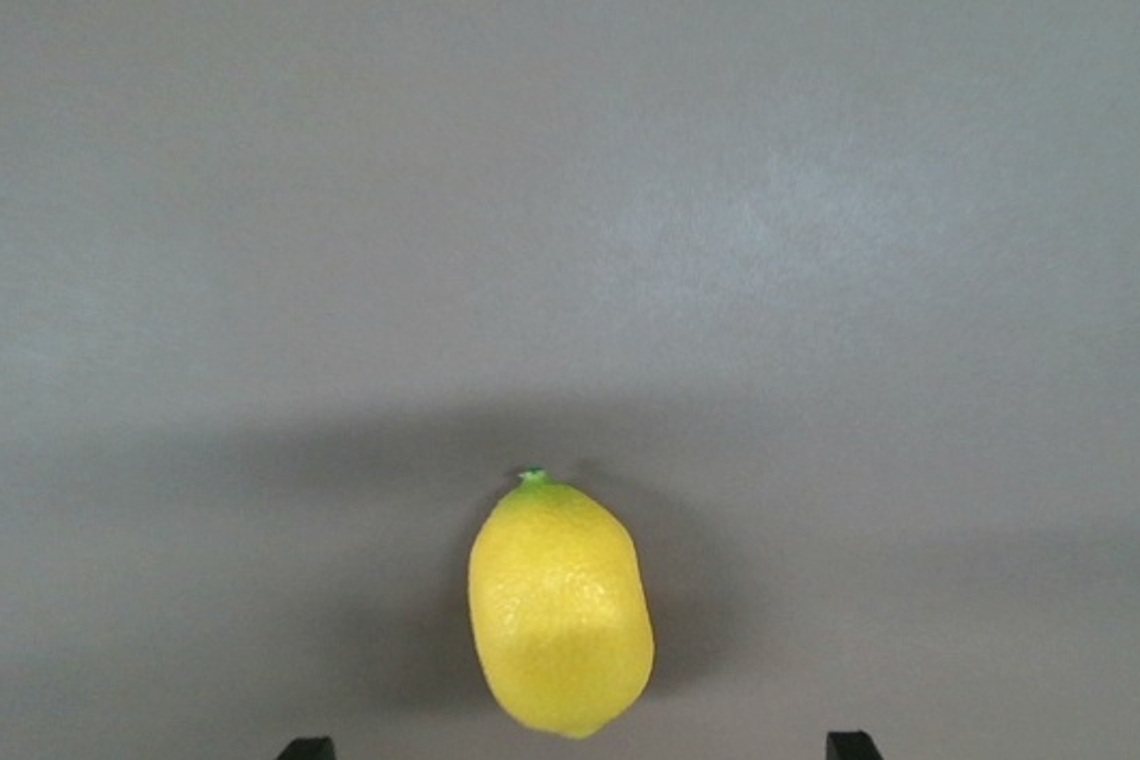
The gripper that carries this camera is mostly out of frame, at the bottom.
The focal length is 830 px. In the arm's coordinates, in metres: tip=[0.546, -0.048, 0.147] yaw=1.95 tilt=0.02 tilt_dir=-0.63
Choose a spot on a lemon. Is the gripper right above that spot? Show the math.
Lemon: pixel (554, 589)
Going straight down, the gripper lands at: (606, 586)
Gap right in the image: about -0.017 m
Gap up in the image: about 0.001 m
Image right, in the arm's axes = (cos(yaw), sin(yaw)) = (cos(1.95), sin(1.95)) = (-0.370, 0.929)
Image up, in the arm's axes = (-sin(yaw), cos(yaw)) = (-0.929, -0.370)
Move = gap right * image right + gap up * image up = -0.017 * (-0.370, 0.929) + 0.001 * (-0.929, -0.370) = (0.005, -0.016) m
New position = tip + move = (0.546, -0.048) + (0.005, -0.016) = (0.551, -0.064) m
Distance to move = sqrt(0.005^2 + (-0.016)^2) = 0.017 m
Lined up (within 0.02 m)? 0.017 < 0.02, so yes
